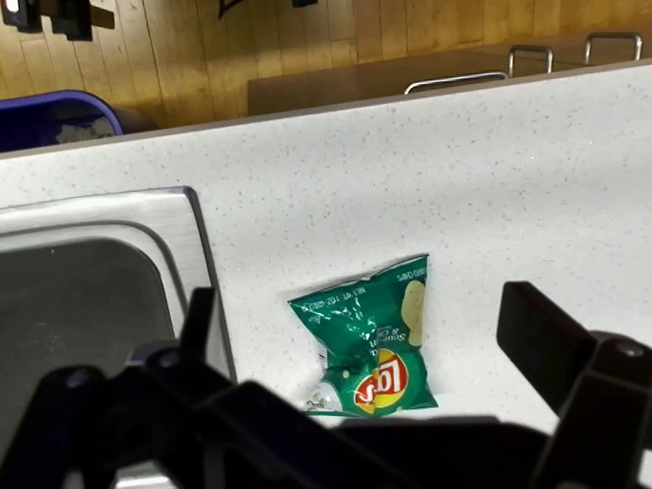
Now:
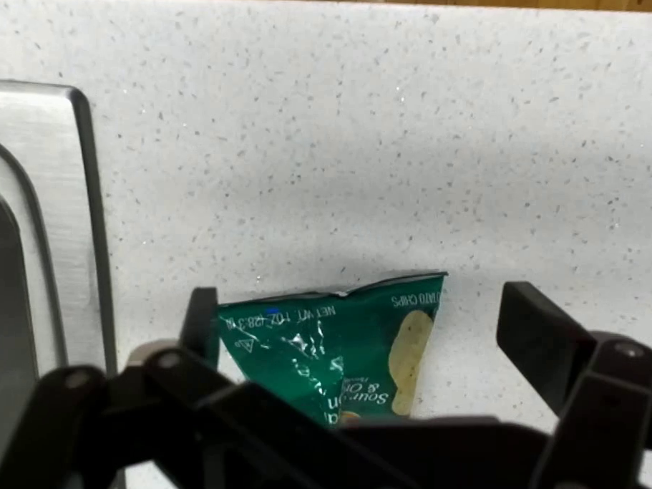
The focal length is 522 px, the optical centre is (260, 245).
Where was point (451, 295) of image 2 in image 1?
[434, 266]
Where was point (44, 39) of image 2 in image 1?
[166, 162]
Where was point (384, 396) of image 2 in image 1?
[403, 335]
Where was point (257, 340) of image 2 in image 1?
[322, 315]
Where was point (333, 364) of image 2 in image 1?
[369, 321]
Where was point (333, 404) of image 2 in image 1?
[373, 344]
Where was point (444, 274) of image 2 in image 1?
[427, 255]
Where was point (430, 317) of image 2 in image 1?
[422, 283]
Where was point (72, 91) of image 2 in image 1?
[186, 188]
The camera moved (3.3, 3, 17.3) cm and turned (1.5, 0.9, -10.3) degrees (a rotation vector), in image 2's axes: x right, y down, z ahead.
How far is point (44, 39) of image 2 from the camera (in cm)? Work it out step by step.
Same point in image 1: (166, 162)
Lens distortion: small
With the camera's turn undone = (166, 162) rotated by (-1.5, -0.9, 10.3) degrees = (173, 160)
Shift in x = 173 - 44 = 129 px
Pixels from centre = 173 - 260 = -87 px
Depth = (focal length * move right - pixels from centre * move ahead) / shift = (522 * 3.3 - (-87) * 17.3) / 129 = (1722.6 - (-1505.1)) / 129 = 3227.7 / 129 = 25.0 cm
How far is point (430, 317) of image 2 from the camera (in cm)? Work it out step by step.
Same point in image 1: (422, 283)
Lens distortion: small
With the camera's turn undone = (422, 283) rotated by (-1.5, -0.9, 10.3) degrees = (403, 324)
Shift in x = 403 - 430 = -27 px
Pixels from centre = 403 - 260 = 143 px
Depth = (focal length * move right - pixels from centre * move ahead) / shift = (522 * 3.3 - 143 * 17.3) / (-27) = (1722.6 - 2473.9) / (-27) = -751.3 / (-27) = 27.8 cm
